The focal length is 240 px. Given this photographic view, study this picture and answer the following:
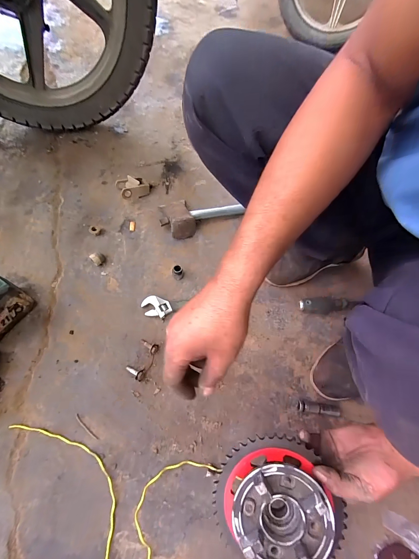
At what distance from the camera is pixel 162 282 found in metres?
0.559

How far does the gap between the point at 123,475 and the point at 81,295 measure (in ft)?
1.167

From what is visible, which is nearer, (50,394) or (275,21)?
(50,394)

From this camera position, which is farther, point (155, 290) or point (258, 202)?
point (155, 290)

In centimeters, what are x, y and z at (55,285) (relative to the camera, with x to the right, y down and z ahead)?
(-33.7, 2.1, 53.7)

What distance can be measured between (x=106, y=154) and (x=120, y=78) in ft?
0.605

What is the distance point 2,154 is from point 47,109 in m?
0.179

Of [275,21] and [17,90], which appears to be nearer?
[17,90]

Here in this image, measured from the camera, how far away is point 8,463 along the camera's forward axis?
373mm

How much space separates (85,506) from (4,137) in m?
0.972

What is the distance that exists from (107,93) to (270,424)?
35.99 inches

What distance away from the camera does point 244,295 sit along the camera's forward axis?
23.4 centimetres

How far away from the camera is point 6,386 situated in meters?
0.431

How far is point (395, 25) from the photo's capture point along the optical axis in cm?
20.6

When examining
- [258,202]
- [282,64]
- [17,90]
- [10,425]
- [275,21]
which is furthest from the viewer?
[275,21]

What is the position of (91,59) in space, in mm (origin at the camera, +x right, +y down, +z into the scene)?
(-444, -814, 1018)

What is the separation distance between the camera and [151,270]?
57.2 cm

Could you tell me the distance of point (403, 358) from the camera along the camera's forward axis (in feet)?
0.508

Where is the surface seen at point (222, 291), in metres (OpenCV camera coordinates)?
(0.014, 0.015, 0.237)

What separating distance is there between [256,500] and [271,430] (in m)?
0.161

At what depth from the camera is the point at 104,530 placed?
0.339m

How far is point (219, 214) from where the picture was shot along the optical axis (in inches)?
25.58

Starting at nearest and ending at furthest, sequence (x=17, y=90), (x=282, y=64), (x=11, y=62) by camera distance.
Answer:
(x=282, y=64), (x=17, y=90), (x=11, y=62)
